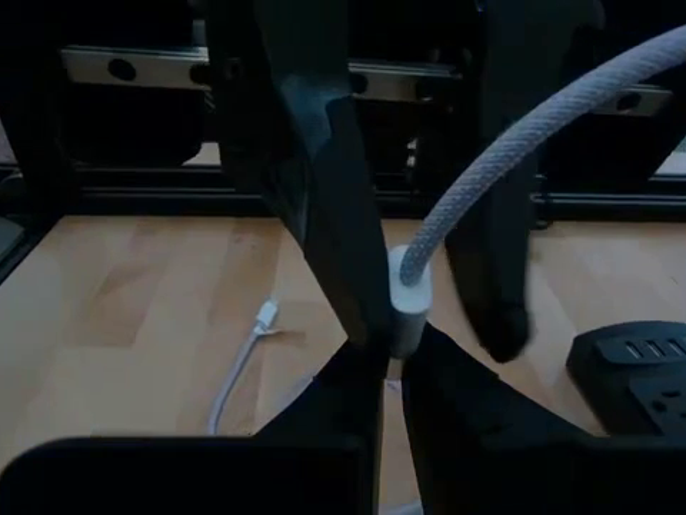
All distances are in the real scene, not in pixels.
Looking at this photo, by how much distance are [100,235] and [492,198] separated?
1.299 feet

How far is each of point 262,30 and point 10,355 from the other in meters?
0.297

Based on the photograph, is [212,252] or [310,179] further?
[212,252]

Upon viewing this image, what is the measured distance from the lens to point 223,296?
0.343m

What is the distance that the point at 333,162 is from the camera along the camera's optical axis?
8.7 cm

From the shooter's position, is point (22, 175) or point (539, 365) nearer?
point (539, 365)

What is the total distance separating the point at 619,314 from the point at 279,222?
28.9 cm

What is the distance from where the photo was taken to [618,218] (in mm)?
453

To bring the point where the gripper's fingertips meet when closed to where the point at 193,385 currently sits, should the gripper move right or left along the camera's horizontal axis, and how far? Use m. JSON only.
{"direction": "left", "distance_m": 0.100}

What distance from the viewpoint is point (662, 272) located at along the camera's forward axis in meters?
0.388

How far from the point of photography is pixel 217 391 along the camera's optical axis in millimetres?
273

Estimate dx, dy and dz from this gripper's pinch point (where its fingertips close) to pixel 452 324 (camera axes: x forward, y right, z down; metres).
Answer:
(0.216, 0.066, 0.028)

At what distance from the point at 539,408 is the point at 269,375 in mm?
236

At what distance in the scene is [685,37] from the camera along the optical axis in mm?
54

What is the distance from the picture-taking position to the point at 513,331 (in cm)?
8.2

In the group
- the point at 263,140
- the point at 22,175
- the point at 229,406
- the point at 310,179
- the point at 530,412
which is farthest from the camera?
the point at 22,175

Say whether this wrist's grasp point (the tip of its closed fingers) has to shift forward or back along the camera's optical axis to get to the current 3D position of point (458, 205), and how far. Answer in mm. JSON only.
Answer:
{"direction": "back", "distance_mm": 31}

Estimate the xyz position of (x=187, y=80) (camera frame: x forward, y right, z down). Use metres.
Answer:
(0.125, -0.042, -0.048)

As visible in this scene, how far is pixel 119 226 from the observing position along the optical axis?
0.415m

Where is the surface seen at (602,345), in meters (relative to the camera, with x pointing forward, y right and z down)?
(0.270, 0.152, 0.052)

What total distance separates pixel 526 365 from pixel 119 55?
0.278 meters

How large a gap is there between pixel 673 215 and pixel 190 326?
46.7 centimetres

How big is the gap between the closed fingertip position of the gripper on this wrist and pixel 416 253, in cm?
3.2

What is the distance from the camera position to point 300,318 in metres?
0.326

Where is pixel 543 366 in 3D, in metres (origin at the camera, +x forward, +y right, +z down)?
(0.296, 0.129, 0.070)

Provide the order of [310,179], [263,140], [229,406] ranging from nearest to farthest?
1. [310,179]
2. [263,140]
3. [229,406]
